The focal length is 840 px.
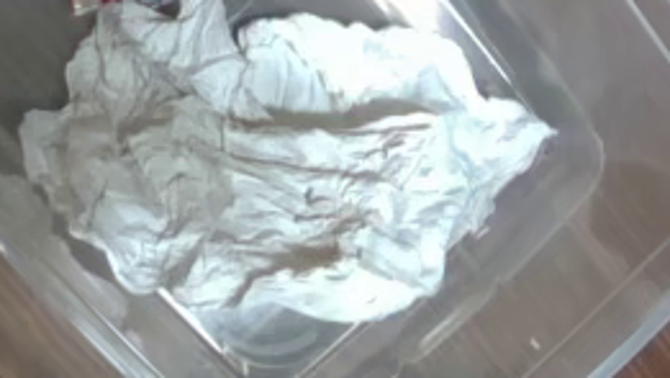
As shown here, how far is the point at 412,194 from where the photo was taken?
12.42 inches

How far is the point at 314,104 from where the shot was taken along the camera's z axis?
31.1 cm

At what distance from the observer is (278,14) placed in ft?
1.05

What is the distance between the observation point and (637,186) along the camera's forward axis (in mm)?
372

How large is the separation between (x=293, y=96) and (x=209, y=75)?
0.04 metres

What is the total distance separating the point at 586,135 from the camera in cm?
36.3

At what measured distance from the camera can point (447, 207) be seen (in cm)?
32.1

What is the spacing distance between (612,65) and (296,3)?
12.6 cm

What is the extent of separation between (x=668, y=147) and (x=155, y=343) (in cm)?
19.0

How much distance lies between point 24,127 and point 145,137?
4.2 centimetres

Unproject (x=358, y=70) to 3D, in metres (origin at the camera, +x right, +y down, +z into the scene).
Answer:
(0.007, -0.044, 0.317)

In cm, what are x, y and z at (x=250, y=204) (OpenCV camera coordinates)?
(-3.1, 0.5, 29.4)

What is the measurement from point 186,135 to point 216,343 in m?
0.09

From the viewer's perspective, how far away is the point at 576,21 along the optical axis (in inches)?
13.69

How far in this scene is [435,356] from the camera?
14.12 inches

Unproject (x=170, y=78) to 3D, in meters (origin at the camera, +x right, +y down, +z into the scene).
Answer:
(-0.057, -0.038, 0.285)

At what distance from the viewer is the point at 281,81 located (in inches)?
12.05

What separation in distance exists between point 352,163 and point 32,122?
0.12m
